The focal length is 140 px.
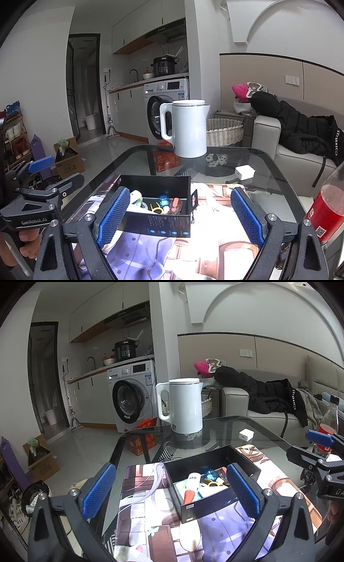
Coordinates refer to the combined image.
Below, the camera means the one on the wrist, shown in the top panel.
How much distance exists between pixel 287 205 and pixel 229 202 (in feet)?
0.559

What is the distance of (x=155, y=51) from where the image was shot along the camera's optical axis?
2.000 meters

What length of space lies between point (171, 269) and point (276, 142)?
878mm

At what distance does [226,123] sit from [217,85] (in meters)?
0.517

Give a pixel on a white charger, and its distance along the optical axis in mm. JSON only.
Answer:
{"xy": [244, 172], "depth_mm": 377}

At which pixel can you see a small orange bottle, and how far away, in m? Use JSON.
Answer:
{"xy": [175, 205], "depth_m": 0.278}

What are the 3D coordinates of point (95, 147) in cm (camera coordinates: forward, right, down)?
(202.6, -125.3, 9.7)

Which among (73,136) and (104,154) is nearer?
(73,136)

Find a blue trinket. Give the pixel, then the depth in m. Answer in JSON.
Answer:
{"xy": [163, 199], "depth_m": 0.313}

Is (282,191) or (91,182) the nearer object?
(282,191)

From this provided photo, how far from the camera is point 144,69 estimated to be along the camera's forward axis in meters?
2.253

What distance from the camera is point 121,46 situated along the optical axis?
6.469 ft

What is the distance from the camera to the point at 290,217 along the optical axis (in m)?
0.200

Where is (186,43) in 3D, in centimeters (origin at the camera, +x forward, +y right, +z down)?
(163.0, 18.0, -139.3)

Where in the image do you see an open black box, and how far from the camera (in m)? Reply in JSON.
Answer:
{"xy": [156, 223], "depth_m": 0.215}

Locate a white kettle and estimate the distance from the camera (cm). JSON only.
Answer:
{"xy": [187, 128], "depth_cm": 52.4}

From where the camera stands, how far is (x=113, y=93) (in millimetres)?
2251

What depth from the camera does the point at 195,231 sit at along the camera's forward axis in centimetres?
23.2

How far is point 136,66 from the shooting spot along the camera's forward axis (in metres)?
2.371

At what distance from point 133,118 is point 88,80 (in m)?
2.196

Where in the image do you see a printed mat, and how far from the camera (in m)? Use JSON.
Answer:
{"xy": [219, 248], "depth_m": 0.183}

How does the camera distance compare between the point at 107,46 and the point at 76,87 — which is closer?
the point at 107,46

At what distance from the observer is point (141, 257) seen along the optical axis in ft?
0.587
